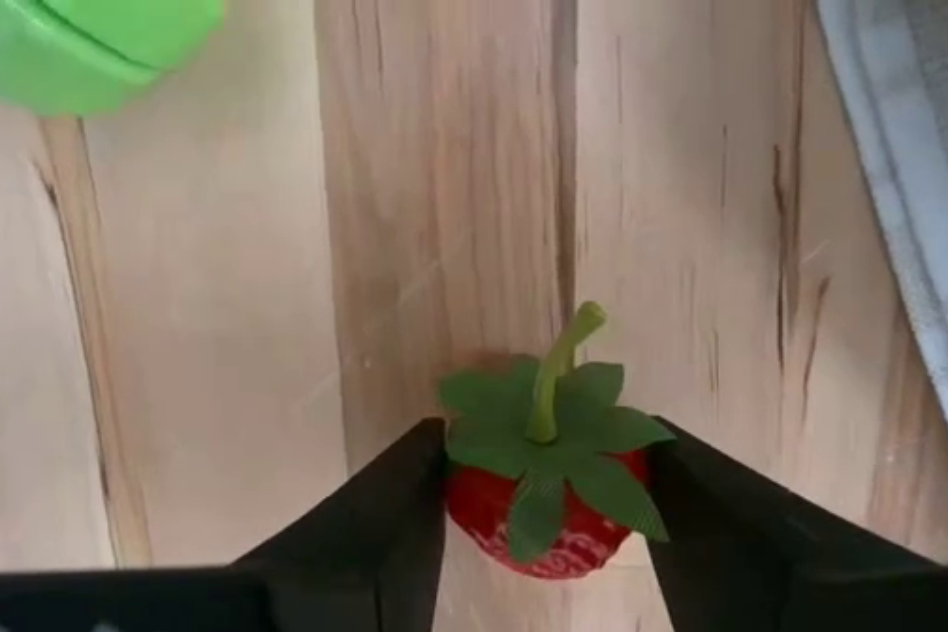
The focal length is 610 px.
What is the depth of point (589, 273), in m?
0.110
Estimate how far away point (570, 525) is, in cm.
8.9
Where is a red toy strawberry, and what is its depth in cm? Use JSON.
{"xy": [548, 499], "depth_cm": 8.7}
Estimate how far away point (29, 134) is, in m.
0.113
